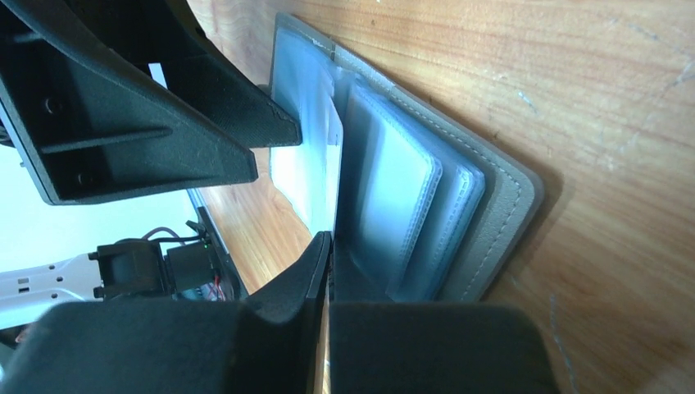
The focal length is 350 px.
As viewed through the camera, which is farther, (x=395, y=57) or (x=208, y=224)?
(x=208, y=224)

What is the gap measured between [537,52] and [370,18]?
2.60 inches

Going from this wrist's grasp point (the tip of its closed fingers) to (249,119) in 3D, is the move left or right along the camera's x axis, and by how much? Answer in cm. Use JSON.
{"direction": "left", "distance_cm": 4.5}

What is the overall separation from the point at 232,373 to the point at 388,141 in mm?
88

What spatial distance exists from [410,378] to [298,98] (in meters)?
0.16

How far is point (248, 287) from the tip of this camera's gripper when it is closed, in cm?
27.9

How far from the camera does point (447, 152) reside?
9.6cm

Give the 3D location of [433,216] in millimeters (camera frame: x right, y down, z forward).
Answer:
(25, 6, 101)

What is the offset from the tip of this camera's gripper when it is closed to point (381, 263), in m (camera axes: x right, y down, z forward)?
(0.019, 0.004, -0.029)

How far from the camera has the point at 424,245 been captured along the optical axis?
106 millimetres

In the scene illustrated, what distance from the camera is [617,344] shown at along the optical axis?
0.253ft

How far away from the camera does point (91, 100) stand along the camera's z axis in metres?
0.14

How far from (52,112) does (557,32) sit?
0.554ft

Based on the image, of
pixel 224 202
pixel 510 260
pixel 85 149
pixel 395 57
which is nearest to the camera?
pixel 510 260

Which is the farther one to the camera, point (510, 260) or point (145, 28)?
point (145, 28)

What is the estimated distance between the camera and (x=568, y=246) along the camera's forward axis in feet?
0.27

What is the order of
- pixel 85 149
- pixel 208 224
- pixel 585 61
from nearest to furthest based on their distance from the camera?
1. pixel 585 61
2. pixel 85 149
3. pixel 208 224

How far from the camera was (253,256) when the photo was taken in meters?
0.35

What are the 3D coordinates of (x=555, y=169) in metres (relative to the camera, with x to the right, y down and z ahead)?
(0.049, -0.006, 0.082)

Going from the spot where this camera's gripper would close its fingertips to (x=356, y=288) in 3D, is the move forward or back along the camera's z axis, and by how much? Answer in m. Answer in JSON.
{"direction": "back", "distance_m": 0.062}

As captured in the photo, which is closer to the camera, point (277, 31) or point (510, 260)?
point (510, 260)

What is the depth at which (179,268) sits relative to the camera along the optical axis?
46.8 cm

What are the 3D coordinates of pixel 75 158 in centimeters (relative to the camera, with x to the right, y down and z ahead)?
(-11.0, -1.5, 14.3)

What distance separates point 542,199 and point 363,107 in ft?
0.21

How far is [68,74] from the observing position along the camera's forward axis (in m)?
0.13

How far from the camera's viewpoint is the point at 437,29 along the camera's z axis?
10.3cm

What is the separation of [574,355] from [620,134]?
2.14 inches
